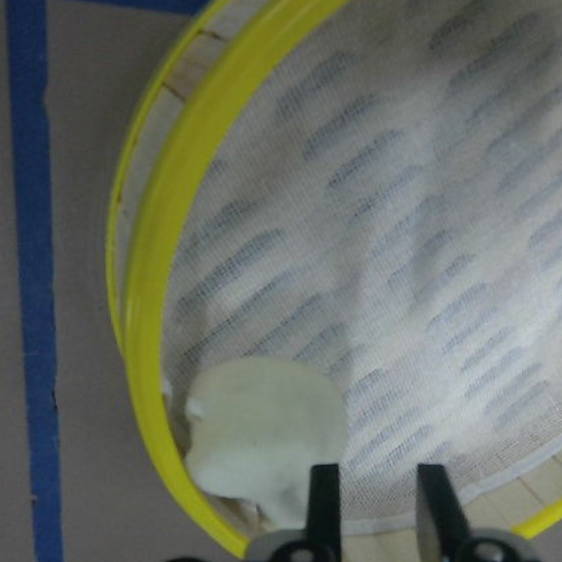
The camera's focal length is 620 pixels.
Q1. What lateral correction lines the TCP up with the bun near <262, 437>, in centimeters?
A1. Probably 3.4 centimeters left.

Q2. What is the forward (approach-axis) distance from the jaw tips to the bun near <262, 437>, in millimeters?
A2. Around 35 millimeters to go.

